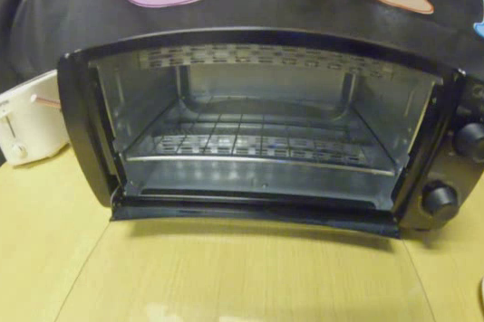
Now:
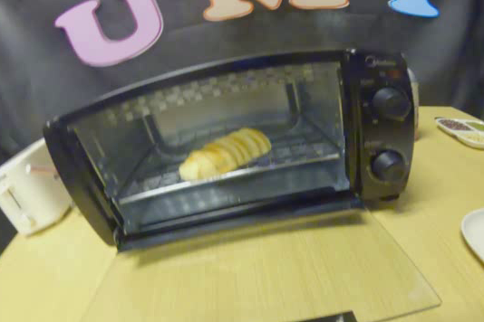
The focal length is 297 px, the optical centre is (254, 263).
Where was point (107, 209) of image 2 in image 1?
[110, 164]
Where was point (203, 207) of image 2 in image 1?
[220, 187]
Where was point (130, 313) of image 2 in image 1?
[116, 290]
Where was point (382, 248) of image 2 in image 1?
[403, 283]
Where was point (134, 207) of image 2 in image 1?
[141, 167]
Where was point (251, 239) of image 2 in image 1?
[268, 236]
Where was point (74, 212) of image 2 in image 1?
[69, 151]
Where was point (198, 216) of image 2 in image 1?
[212, 196]
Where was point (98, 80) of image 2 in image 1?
[138, 20]
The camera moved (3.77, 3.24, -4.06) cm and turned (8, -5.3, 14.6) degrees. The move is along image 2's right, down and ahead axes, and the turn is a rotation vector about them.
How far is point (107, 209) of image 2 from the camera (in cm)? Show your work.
In image 1: (110, 164)
Lens distortion: too large to triangulate
Depth by eye ~ 28.6 cm
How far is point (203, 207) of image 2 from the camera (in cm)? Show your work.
In image 1: (220, 187)
Lens distortion: too large to triangulate
Depth by eye ~ 31.5 cm
